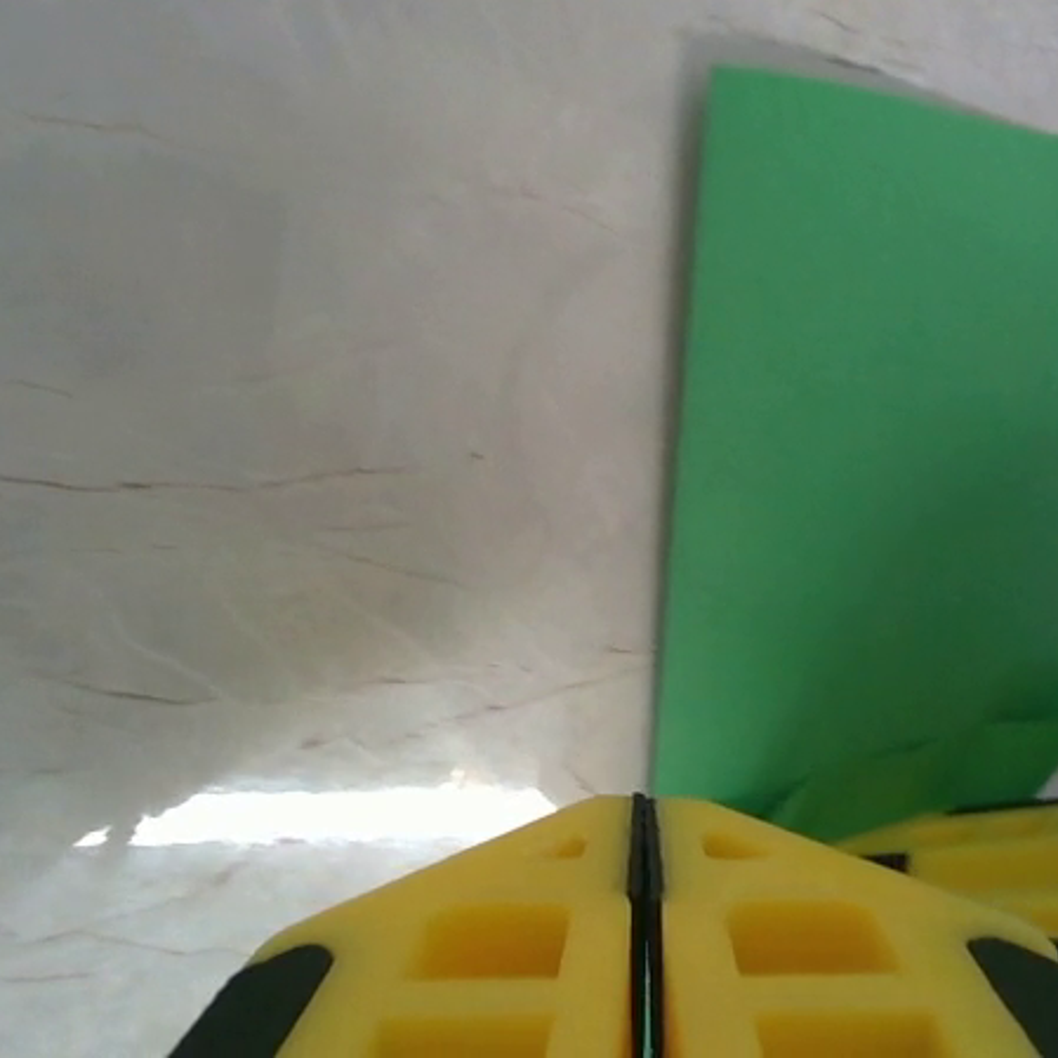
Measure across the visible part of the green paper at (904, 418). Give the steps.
True size ≈ 11.5 cm
Edge pixels: (852, 833), (944, 108)
Size in pixels = √((944 - 852)² + (833 - 108)²) = 731 px
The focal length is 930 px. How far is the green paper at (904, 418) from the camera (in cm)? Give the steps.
Distance from the camera = focal length · true size / size in pixels = 930 · 11.5 / 731 = 14.6 cm
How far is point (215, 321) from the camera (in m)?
0.094
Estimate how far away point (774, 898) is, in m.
0.071
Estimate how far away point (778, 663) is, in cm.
14.0
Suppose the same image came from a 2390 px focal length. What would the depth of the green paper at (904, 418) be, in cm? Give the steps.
Distance from the camera = focal length · true size / size in pixels = 2390 · 11.5 / 731 = 37.6 cm
